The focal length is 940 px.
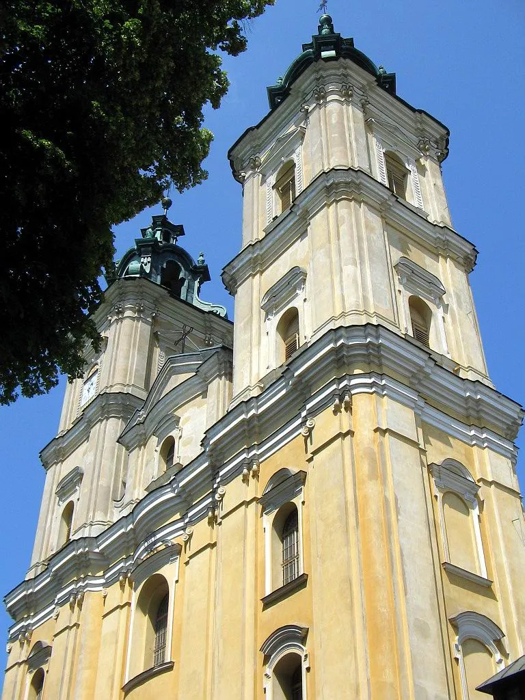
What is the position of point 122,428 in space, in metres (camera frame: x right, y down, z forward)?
(-4.03, 2.26, 27.06)

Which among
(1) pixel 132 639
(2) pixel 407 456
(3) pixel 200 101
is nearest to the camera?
(3) pixel 200 101

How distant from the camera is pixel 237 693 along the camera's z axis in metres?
16.3

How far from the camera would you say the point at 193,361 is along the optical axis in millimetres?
24859

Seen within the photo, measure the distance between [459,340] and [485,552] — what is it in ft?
17.8

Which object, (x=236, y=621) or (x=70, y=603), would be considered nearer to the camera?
(x=236, y=621)

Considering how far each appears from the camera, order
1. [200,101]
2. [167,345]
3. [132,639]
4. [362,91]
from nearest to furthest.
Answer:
[200,101] → [132,639] → [362,91] → [167,345]

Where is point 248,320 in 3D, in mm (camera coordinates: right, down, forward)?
(-331, -686, 22281)

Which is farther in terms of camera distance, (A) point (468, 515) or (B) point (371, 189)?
(B) point (371, 189)

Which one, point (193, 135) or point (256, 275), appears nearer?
point (193, 135)

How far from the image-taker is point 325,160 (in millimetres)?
22719

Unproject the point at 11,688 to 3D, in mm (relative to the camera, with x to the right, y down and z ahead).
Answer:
(-6532, 8831, 24609)

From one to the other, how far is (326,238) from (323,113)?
4819 millimetres

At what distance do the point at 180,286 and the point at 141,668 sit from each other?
16.4 meters

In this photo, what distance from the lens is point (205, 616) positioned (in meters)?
18.7

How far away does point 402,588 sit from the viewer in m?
14.8

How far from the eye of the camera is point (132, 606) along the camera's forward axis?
71.6ft

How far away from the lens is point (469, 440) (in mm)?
18828

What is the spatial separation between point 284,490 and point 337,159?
8.66 m

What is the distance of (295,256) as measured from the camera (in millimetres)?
22000

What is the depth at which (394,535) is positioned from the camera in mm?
15328

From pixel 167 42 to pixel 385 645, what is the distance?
9.20 metres

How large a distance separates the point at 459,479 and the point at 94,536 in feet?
35.3
